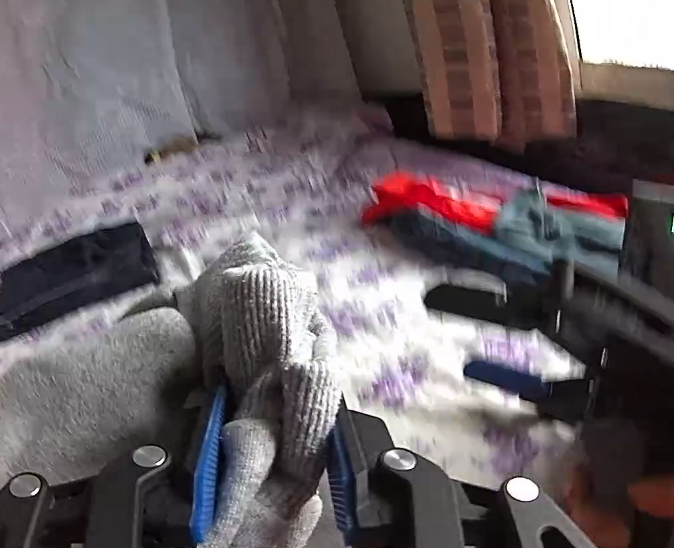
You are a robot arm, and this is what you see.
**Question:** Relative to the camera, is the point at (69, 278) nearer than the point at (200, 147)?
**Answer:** yes

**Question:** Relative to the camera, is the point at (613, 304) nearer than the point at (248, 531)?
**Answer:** no

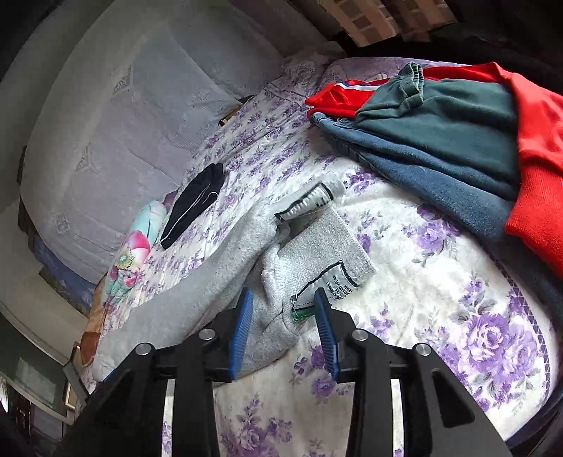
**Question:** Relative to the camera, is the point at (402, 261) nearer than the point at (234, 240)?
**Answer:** yes

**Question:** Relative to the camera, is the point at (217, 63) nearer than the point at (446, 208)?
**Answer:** no

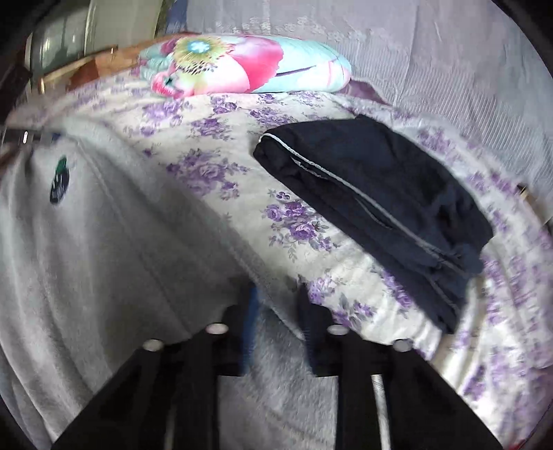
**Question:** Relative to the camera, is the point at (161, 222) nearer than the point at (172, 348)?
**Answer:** no

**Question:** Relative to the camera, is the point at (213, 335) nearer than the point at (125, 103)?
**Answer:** yes

